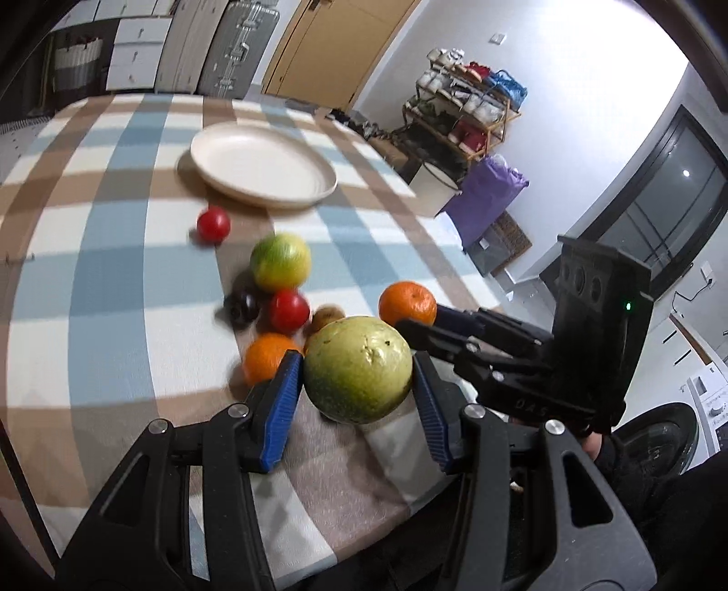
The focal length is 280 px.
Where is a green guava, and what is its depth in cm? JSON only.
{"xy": [357, 371], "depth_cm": 9.9}
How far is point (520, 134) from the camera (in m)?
1.281
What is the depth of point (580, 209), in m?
1.105
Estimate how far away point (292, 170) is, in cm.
35.9
